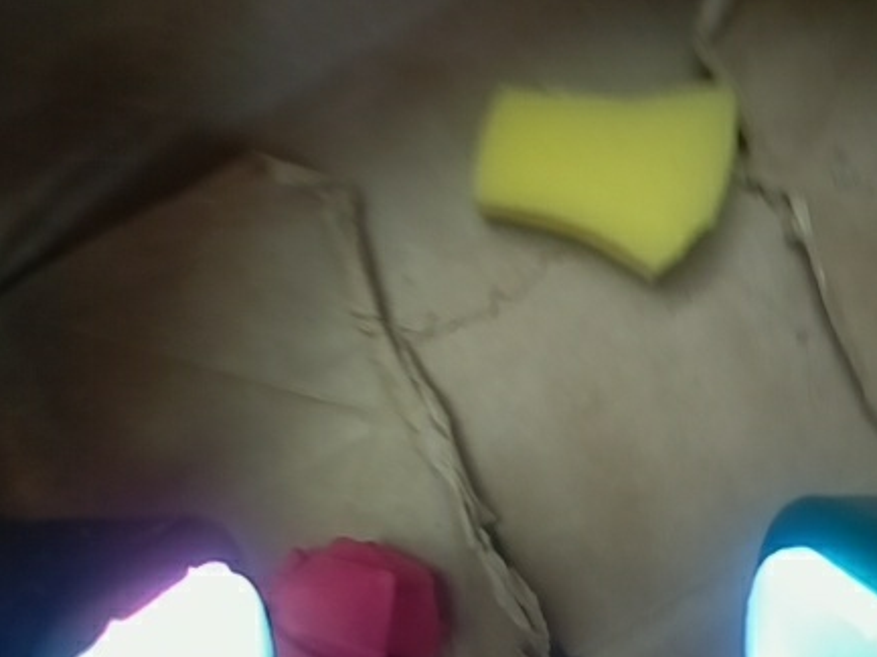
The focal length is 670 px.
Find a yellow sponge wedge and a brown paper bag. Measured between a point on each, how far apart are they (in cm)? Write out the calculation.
Yellow sponge wedge: pixel (614, 175), depth ≈ 17.4 cm
Brown paper bag: pixel (171, 357), depth ≈ 18.8 cm
Difference across the image ≈ 13.2 cm
Depth difference = 18.8 - 17.4 = 1.4 cm
Distance = sqrt(difference across the image^2 + depth difference^2) = sqrt(13.2^2 + 1.4^2) = 13.3 cm
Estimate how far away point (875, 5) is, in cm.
20.5
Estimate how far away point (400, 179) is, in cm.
19.9
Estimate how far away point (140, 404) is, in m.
0.187
